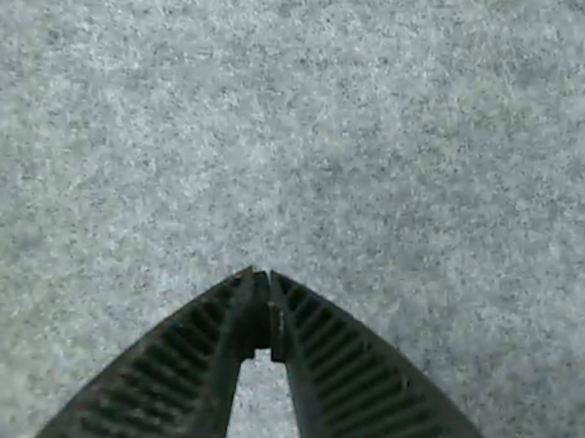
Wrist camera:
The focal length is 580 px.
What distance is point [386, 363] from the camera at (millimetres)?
102 mm
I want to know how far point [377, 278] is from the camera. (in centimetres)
16.9 cm
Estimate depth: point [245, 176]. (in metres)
0.171 m
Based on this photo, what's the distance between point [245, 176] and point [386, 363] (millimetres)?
85 mm
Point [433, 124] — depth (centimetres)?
17.5 cm
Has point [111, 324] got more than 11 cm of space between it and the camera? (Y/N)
Y
